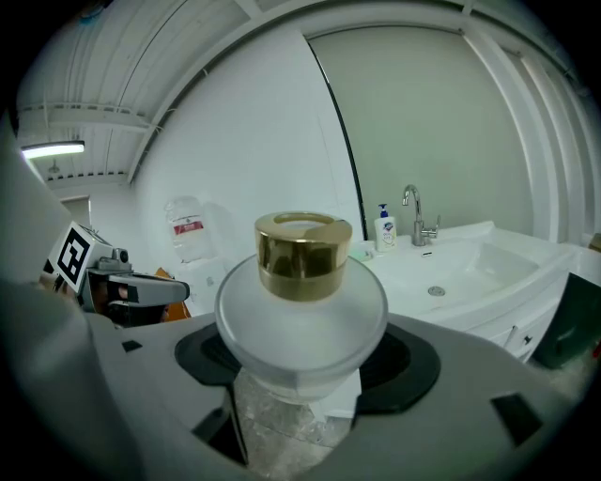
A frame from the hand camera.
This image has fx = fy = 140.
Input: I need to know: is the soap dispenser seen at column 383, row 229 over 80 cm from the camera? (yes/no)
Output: no
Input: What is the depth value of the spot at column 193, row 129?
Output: around 94.1 cm
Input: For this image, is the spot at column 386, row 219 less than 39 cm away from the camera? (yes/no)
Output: no
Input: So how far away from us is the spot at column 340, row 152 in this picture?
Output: around 61.6 cm
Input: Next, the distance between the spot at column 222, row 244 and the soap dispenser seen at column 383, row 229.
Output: around 108.6 cm
